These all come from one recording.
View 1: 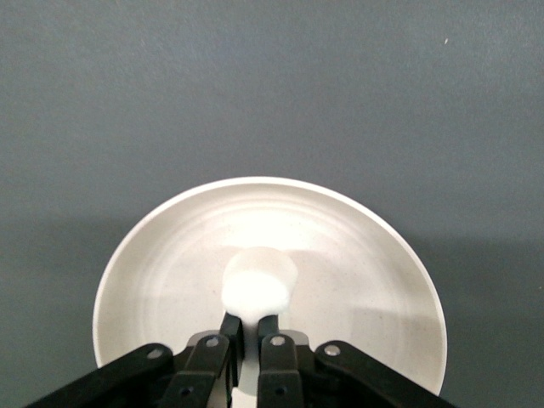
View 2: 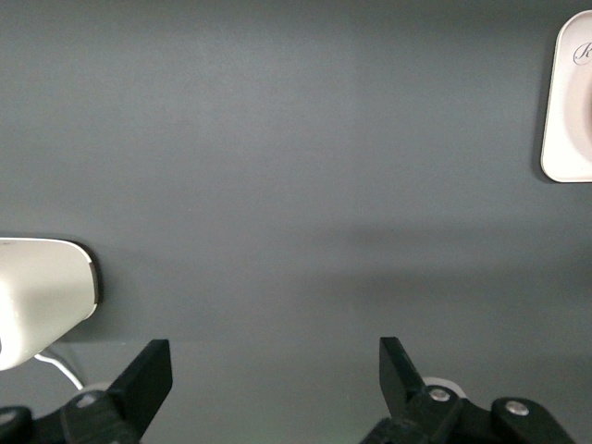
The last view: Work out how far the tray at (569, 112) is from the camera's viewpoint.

48.8 centimetres

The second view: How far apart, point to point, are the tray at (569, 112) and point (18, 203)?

82.3 centimetres

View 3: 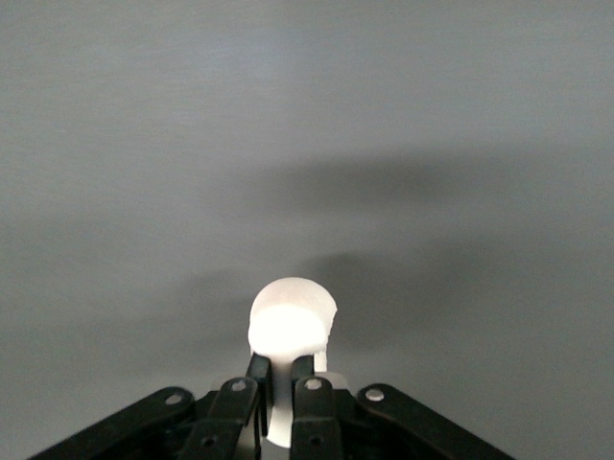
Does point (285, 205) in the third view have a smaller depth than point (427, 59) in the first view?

no

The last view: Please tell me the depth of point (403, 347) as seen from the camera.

24.6 centimetres

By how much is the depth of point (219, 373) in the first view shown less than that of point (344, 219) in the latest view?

11.7 centimetres

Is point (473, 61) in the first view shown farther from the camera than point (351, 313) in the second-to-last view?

no

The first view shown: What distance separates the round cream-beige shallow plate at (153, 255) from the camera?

18.8 centimetres

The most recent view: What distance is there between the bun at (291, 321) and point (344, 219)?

9.3 centimetres

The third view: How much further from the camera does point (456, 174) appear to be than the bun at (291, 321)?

7.2 centimetres

